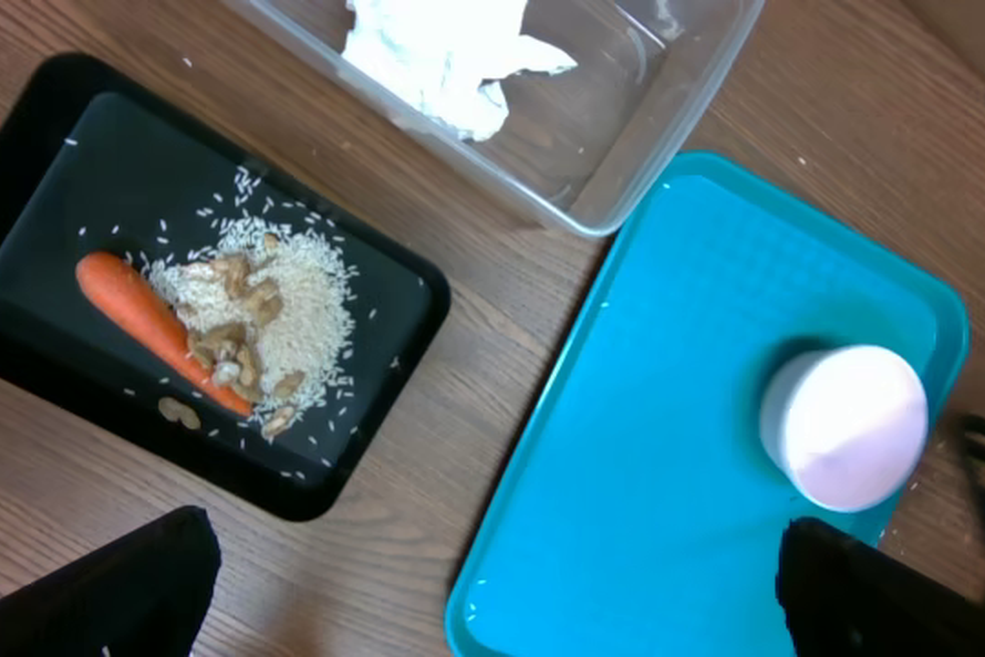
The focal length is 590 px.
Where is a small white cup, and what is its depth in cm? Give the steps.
Position in the image: (845, 404)
Edges: (761, 428), (927, 428)
Span in the image = 927 - 761 = 166 px
Real span ≈ 12.2 cm
Distance = focal length · real span / span in the image = 590 · 12.2 / 166 = 43.4 cm
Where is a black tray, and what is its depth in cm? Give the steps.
Position in the image: (99, 163)
Edges: (99, 424), (259, 160)
Span in the image = √((259 - 99)² + (424 - 160)²) = 309 px
Real span ≈ 19.9 cm
Distance = focal length · real span / span in the image = 590 · 19.9 / 309 = 38.0 cm
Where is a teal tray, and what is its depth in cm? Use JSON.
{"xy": [621, 564], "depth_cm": 45.2}
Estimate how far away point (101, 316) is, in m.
0.377
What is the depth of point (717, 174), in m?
0.436
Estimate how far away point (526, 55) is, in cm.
39.0
